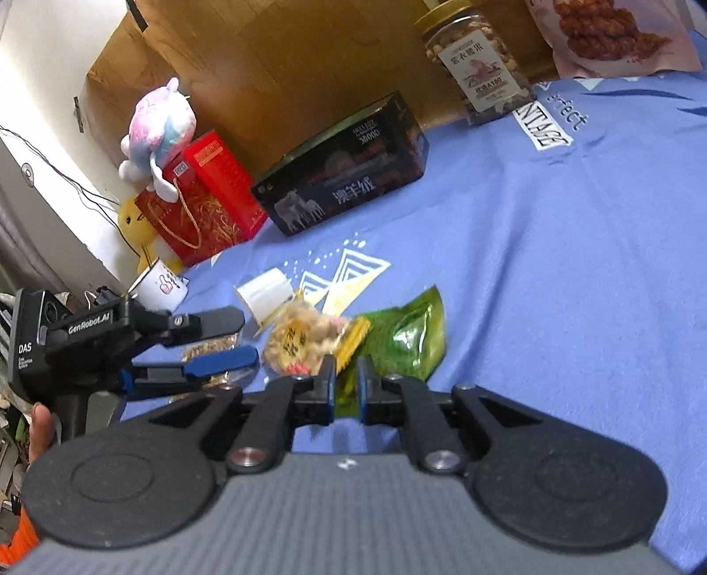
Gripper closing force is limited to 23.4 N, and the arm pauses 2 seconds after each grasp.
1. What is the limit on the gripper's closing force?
The closing force is limited to 23.4 N.
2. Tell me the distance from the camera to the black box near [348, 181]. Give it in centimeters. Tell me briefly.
I'd estimate 34.8 centimeters.
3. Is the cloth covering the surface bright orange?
No, the cloth is blue.
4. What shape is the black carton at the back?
A long rectangular box.
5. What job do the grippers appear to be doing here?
They seem to be picking up or sorting small snack packets on a cloth-covered surface.
